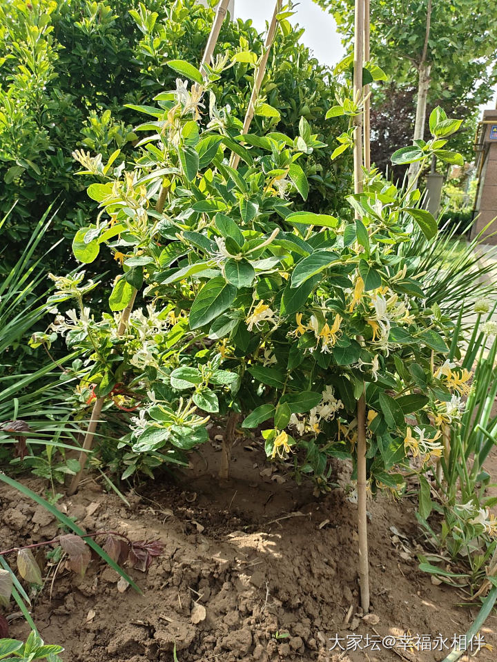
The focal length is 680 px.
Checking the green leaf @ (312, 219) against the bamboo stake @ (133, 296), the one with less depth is the green leaf.
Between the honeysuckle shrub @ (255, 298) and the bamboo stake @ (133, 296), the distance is 0.28 metres.
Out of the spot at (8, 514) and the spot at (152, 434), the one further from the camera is the spot at (8, 514).
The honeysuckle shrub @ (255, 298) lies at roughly 1.05 metres from the camera.
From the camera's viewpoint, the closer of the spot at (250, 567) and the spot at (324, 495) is the spot at (250, 567).
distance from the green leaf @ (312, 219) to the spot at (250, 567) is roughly 0.66 metres
